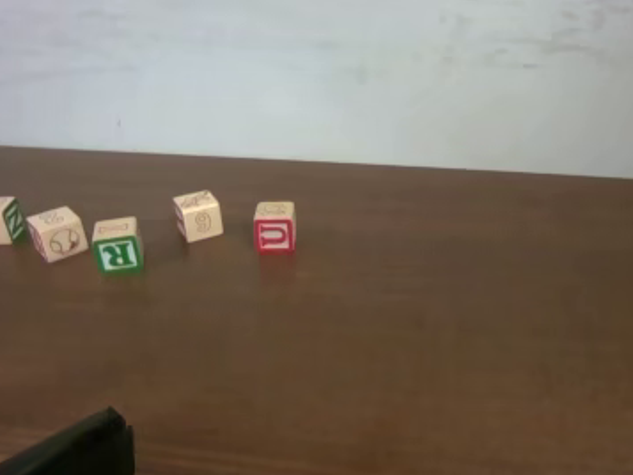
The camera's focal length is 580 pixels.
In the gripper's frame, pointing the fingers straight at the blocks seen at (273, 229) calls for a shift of 4.2 in to the left and 4.6 in down.
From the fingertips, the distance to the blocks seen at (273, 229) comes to 15.0 in.
